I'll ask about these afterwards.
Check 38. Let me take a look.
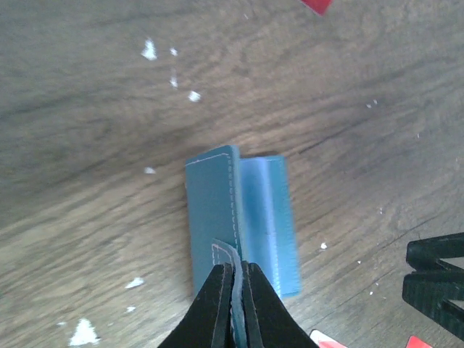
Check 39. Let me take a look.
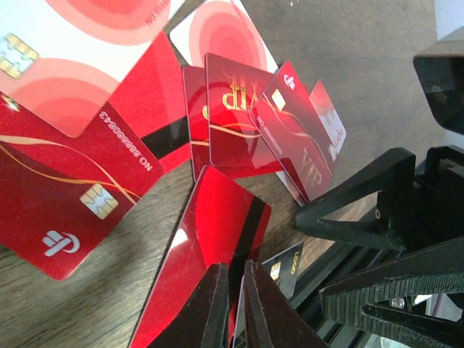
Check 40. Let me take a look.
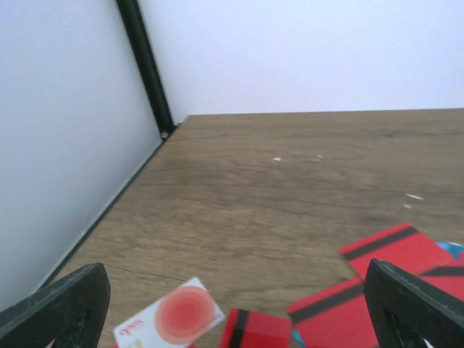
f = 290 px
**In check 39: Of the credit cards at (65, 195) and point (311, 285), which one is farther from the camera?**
Of the two, point (311, 285) and the credit cards at (65, 195), the farther is point (311, 285).

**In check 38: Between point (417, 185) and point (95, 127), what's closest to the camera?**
Comparing point (417, 185) with point (95, 127), the nearer to the camera is point (95, 127).

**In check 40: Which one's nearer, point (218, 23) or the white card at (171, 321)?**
Out of point (218, 23) and the white card at (171, 321), closest to the camera is the white card at (171, 321).

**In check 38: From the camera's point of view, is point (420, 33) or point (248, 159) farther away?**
Of point (248, 159) and point (420, 33), the one with the larger depth is point (420, 33).

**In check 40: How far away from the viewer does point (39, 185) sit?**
Point (39, 185) is at a depth of 362 millimetres.

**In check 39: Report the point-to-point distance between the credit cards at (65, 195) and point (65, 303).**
Measured point to point, the credit cards at (65, 195) and point (65, 303) are 35 millimetres apart.

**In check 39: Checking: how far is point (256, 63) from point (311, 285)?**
The Euclidean distance from point (256, 63) to point (311, 285) measures 150 millimetres.

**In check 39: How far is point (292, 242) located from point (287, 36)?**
A string stretched from point (292, 242) to point (287, 36) would measure 131 millimetres.

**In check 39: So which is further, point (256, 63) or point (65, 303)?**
Of the pair point (256, 63) and point (65, 303), the one farther out is point (256, 63).

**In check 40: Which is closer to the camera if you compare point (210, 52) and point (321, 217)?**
Between point (321, 217) and point (210, 52), the nearer to the camera turns out to be point (321, 217).

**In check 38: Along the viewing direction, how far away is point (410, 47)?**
The distance from the camera to point (410, 47) comes out to 266 millimetres.

